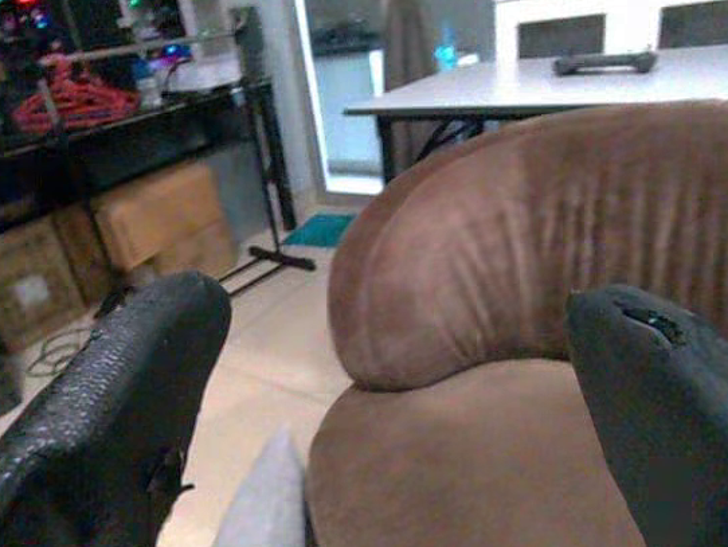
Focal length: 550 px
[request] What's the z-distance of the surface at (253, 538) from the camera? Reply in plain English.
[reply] It's 64.8 cm away.
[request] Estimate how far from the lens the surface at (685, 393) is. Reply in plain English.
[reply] 6.9 cm, roughly.
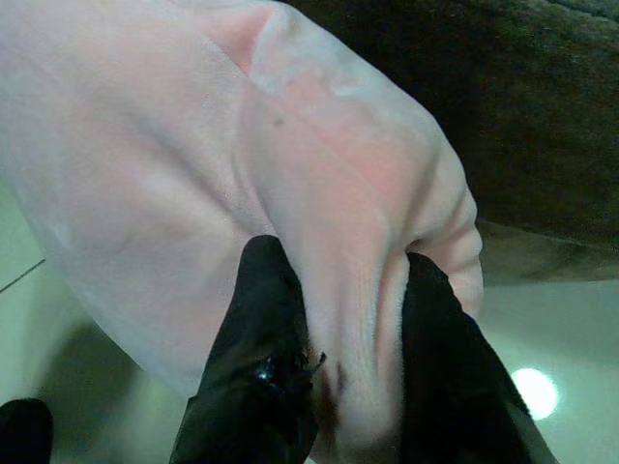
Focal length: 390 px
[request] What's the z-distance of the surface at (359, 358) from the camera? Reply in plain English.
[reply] It's 6.2 cm away.
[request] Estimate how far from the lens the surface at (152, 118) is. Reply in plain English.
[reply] 10.2 cm, roughly.
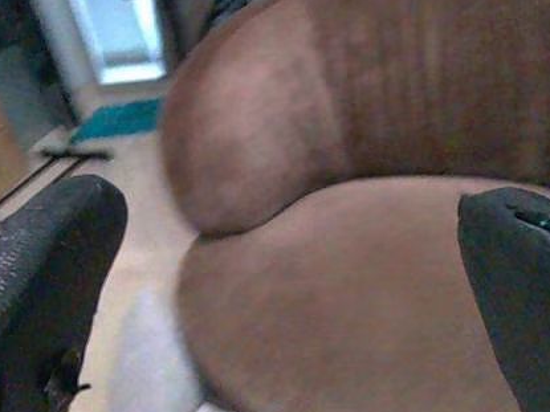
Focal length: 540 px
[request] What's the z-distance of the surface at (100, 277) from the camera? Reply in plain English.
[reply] It's 8.8 cm away.
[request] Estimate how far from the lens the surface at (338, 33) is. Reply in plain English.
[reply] 89.3 cm, roughly.
